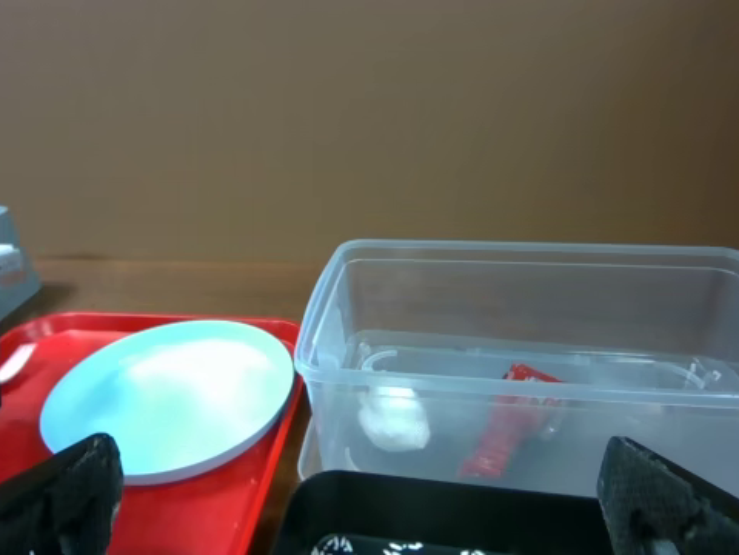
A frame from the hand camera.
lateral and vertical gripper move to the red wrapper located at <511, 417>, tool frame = Right: 3.1 inches, down: 4.1 inches.
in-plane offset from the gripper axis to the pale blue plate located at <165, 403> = Left: 6.0 inches, down: 7.0 inches.
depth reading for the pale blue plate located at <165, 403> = 15.2 inches.
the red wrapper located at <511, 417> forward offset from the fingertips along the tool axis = 5.3 inches.
